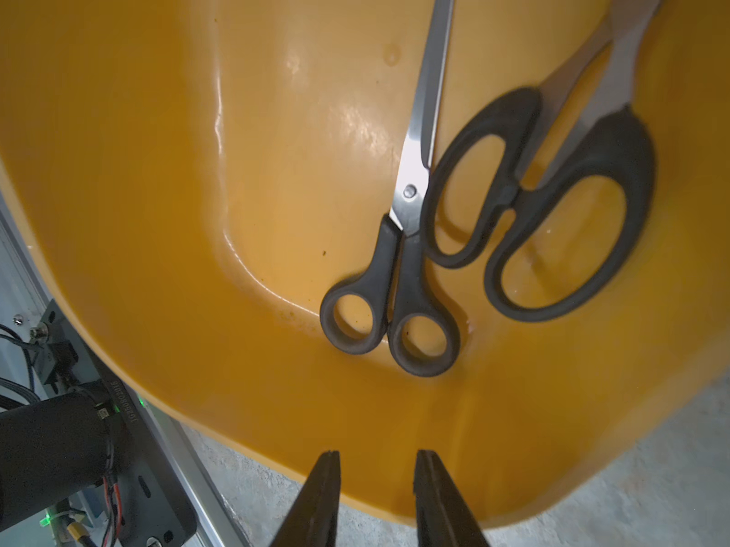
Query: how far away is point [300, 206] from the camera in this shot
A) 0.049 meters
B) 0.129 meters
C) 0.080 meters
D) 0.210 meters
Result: B
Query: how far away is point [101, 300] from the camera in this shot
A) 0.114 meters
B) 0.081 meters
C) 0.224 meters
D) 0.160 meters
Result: A
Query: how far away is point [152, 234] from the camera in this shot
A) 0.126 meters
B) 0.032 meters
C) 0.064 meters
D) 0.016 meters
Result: A
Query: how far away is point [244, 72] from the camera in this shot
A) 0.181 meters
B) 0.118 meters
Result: B
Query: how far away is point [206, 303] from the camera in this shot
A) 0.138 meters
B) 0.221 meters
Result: A
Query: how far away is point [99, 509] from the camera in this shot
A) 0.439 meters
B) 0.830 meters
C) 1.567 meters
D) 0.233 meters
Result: D
